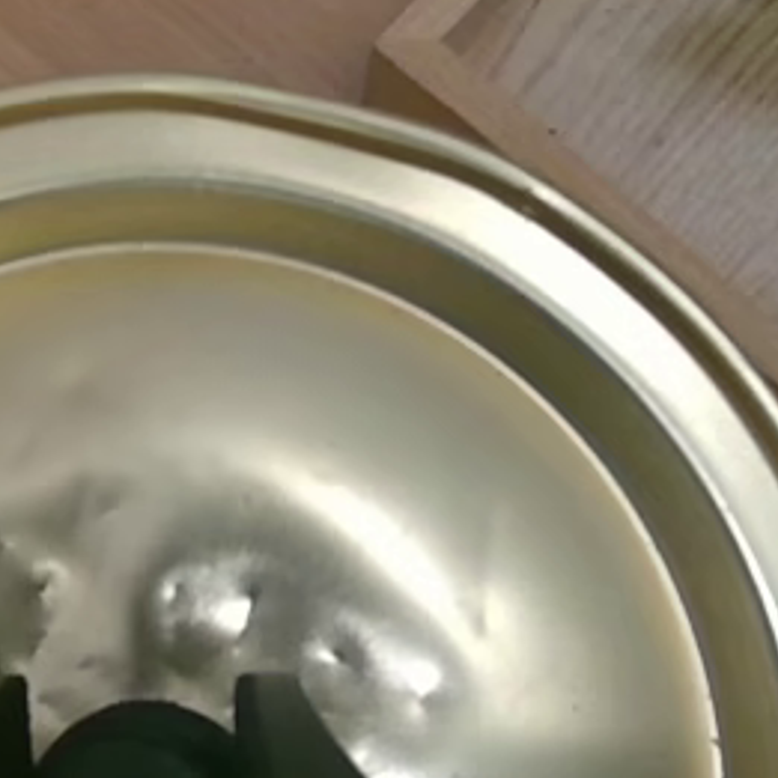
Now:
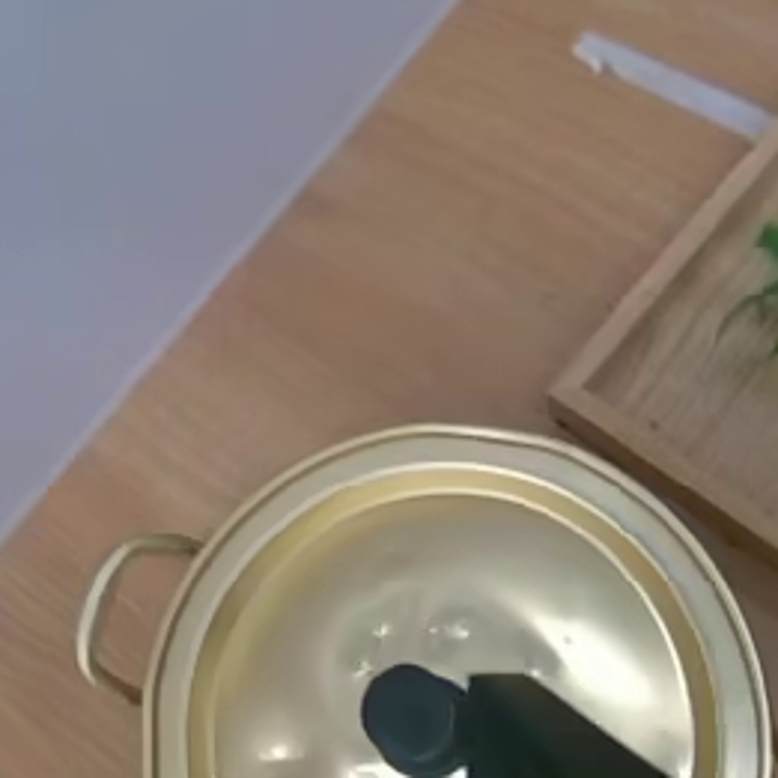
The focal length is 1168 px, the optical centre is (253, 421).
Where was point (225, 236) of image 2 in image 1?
out of view
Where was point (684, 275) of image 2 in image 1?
out of view
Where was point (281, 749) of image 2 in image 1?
out of view
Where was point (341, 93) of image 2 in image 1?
out of view
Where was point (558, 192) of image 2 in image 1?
out of view
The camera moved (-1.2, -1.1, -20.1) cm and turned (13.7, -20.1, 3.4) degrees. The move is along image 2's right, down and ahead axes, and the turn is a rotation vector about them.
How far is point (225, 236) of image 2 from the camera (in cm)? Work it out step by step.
Same point in image 1: out of view, so can't triangulate
Depth by eye ≈ 46.5 cm
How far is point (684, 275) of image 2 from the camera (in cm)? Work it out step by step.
Same point in image 1: out of view, so can't triangulate
Depth by eye ≈ 38.6 cm
